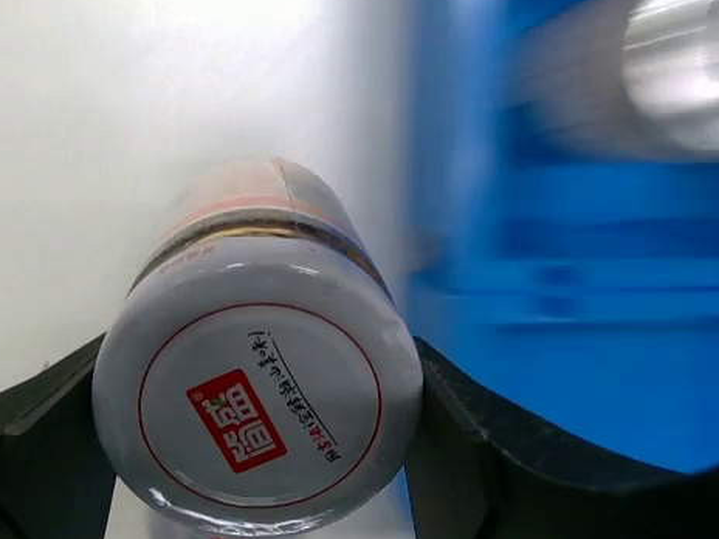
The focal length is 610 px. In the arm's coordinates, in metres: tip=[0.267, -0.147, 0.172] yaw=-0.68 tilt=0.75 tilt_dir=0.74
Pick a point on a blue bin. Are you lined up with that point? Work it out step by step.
Blue bin: at (612, 293)
Spot straight below the gripper: (264, 348)
Error right in the image ≈ 0.123 m
Error up in the image ≈ 0.003 m
Image right, in the arm's axes = (cos(yaw), sin(yaw)) = (cos(-0.68), sin(-0.68)) = (0.778, -0.629)
Image up, in the arm's axes = (-sin(yaw), cos(yaw)) = (0.629, 0.778)
Move = error right × image right + error up × image up = 0.123 × (0.778, -0.629) + 0.003 × (0.629, 0.778) = (0.098, -0.075) m
Goal = tip + move = (0.267, -0.147) + (0.098, -0.075) = (0.365, -0.222) m
Length of the move = √(0.098² + (-0.075)²) = 0.123 m
Lined up (within 0.02 m)? 0.123 ≥ 0.02, so no
